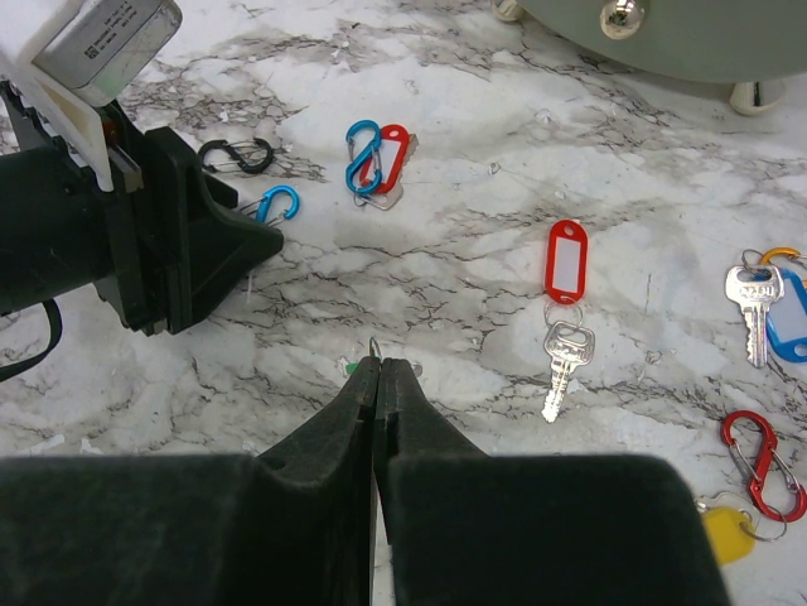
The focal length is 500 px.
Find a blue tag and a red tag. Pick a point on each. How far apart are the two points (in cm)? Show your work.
Blue tag: at (788, 312), depth ~ 24.5 cm
Red tag: at (568, 253), depth ~ 27.1 cm
Difference in the image plane ~ 10.7 cm
Depth difference = 27.1 - 24.5 = 2.6 cm
Total distance = sqrt(difference in the image plane**2 + depth difference**2) = sqrt(10.7**2 + 2.6**2) = 11.0 cm
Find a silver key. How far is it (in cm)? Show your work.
Position in the image: (570, 354)
Edge pixels: (545, 418), (576, 326)
Apparent size = sqrt((576 - 545)**2 + (418 - 326)**2) = 97 px
Physical size ~ 5.1 cm
Depth = focal length * physical size / apparent size = 500 * 5.1 / 97 = 26.3 cm
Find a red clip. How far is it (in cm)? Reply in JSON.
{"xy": [766, 455], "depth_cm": 23.0}
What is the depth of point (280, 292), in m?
0.293
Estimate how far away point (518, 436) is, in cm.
25.3
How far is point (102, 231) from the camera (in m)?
0.188
